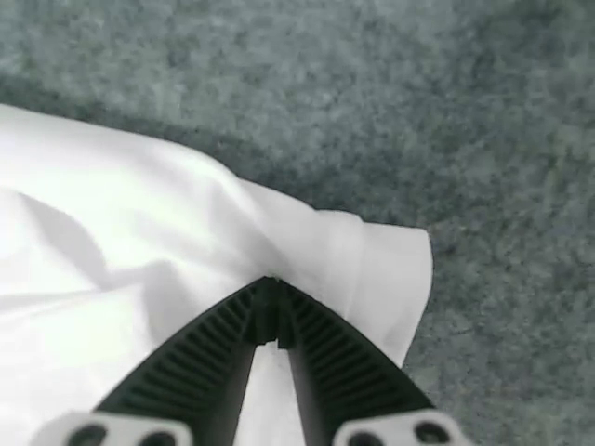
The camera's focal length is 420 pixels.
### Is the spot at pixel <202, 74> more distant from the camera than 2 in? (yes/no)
Yes

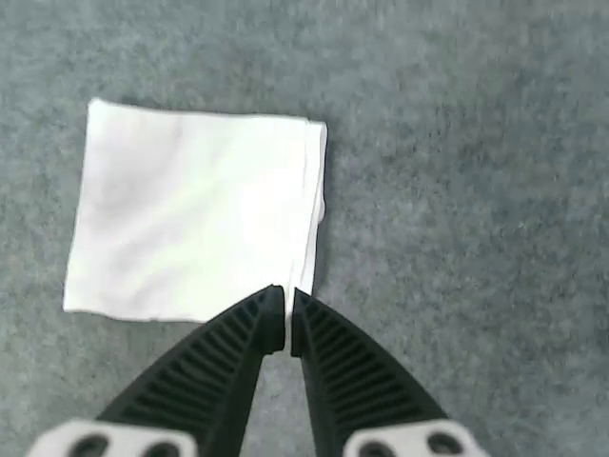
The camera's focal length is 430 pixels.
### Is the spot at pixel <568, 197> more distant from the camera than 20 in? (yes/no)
No

